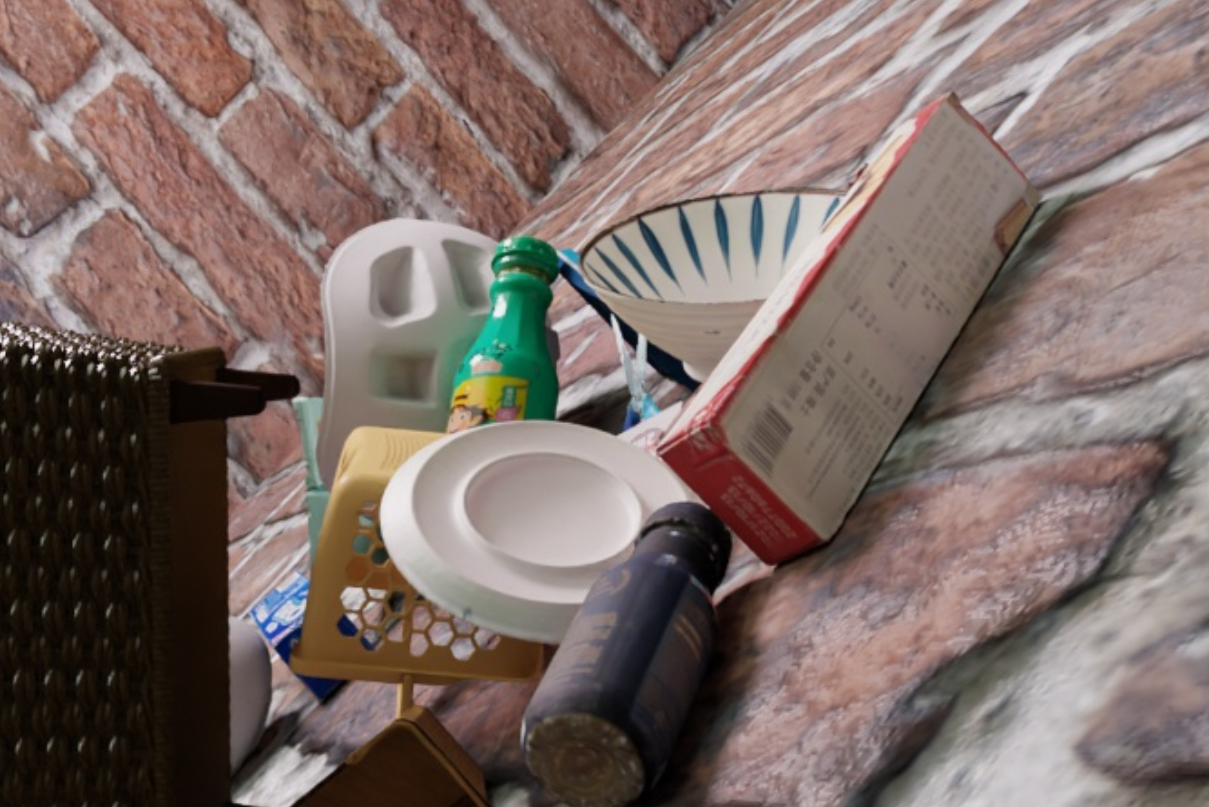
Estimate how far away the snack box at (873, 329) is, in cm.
75.9
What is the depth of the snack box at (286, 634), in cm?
126.6
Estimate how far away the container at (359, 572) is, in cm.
88.7
